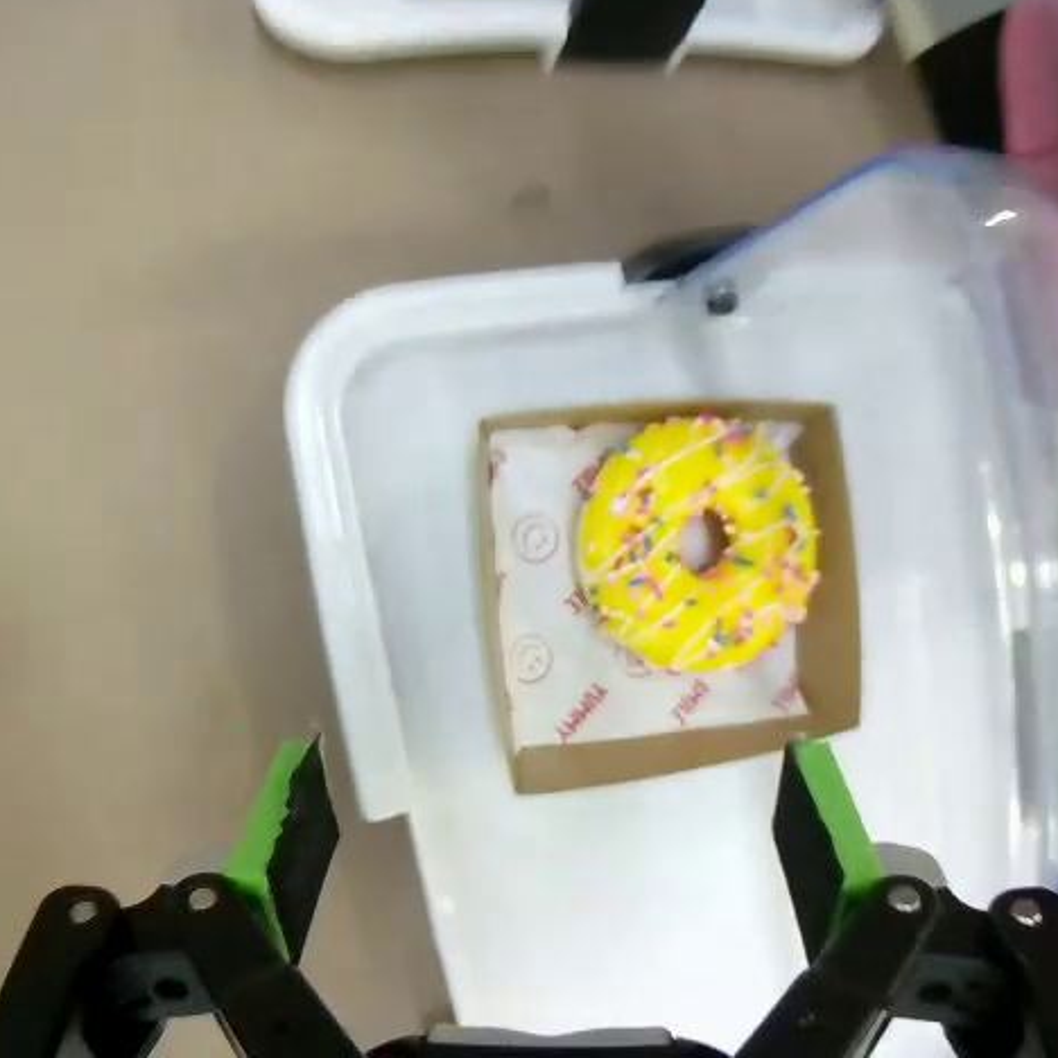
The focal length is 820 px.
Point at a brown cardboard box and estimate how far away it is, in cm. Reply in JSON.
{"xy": [830, 629], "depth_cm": 31.0}
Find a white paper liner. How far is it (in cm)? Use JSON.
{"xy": [548, 629], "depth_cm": 30.1}
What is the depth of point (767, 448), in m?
0.293
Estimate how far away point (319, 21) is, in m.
0.268
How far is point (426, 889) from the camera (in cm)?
29.2
